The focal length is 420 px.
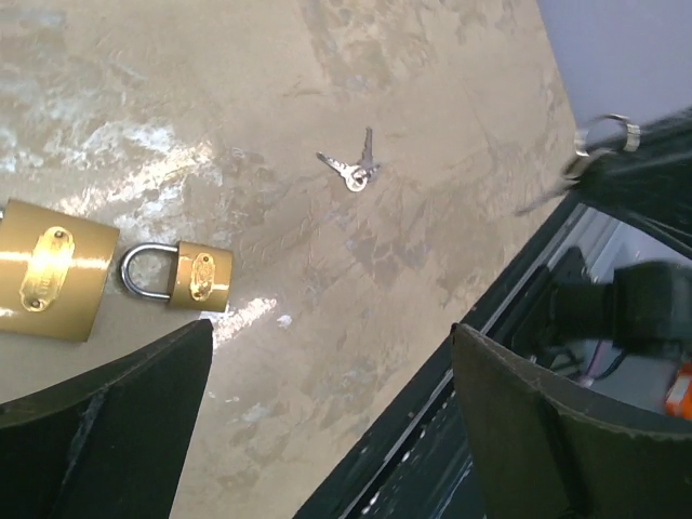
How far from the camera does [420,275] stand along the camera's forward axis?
0.360 m

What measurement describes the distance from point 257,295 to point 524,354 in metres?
0.296

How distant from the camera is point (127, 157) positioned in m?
0.225

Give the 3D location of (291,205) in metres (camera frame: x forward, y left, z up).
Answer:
(0.286, 0.042, 0.039)

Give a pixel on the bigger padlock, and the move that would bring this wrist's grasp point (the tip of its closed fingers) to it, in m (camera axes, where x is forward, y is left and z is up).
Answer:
(49,271), offset (0.037, 0.127, 0.020)

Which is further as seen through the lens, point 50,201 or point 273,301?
point 273,301

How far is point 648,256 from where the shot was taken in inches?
25.98

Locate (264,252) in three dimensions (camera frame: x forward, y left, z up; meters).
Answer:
(0.271, 0.057, 0.007)

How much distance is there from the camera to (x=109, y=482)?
85mm

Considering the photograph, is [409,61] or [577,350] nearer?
[409,61]

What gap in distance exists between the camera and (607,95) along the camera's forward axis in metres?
0.584

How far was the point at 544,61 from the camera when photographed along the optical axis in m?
0.539

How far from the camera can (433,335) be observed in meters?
0.364

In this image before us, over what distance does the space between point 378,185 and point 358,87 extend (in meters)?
0.079

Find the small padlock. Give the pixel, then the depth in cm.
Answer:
(193, 276), 22.9 cm

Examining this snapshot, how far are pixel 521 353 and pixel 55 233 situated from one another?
1.314 feet

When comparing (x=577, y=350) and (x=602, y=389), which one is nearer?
(x=577, y=350)

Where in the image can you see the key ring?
(622, 130)

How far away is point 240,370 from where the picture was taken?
0.255 metres

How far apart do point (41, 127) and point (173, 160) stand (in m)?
0.062
